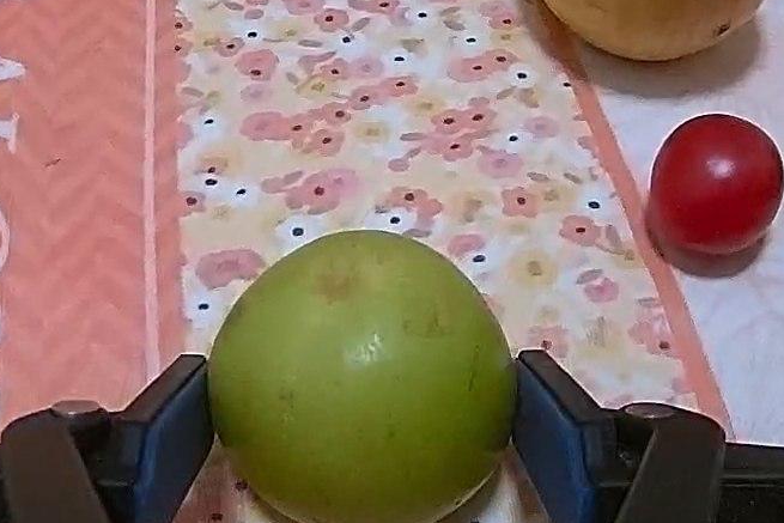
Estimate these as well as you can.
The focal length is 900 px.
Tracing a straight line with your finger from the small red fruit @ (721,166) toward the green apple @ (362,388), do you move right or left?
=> Left
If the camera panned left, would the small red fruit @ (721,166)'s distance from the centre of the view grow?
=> Yes
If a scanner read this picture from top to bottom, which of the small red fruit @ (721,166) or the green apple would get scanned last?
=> The green apple
